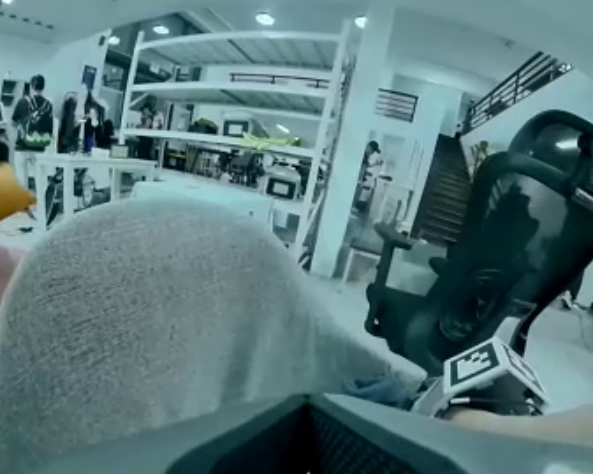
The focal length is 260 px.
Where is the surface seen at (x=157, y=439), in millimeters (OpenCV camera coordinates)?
(-47, 66, 67)

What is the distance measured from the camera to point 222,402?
0.877 feet

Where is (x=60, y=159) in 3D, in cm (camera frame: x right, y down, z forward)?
(-152.1, -53.6, 138.8)

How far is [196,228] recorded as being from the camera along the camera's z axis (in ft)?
0.788

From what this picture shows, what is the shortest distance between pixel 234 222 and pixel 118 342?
0.504 ft

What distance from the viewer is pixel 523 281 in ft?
1.963

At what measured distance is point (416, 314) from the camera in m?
0.689

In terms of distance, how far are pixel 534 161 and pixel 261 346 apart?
629 mm

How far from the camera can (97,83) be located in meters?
4.225

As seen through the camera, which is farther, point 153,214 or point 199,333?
point 199,333

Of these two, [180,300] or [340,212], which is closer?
[180,300]

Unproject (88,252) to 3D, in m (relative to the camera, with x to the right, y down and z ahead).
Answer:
(-0.153, 0.009, 0.168)

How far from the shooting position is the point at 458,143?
581.3 cm

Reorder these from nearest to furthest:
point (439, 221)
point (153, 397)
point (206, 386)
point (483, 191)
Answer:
point (153, 397) < point (206, 386) < point (483, 191) < point (439, 221)

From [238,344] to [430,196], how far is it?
4939mm

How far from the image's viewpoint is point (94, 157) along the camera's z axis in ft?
5.242

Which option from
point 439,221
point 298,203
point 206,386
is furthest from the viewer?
point 439,221

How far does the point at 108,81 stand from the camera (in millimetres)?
4774

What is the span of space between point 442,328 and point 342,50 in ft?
5.928

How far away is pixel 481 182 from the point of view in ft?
1.651

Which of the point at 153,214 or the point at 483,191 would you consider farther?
the point at 483,191

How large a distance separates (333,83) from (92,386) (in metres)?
1.946

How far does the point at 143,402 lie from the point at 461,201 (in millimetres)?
5312
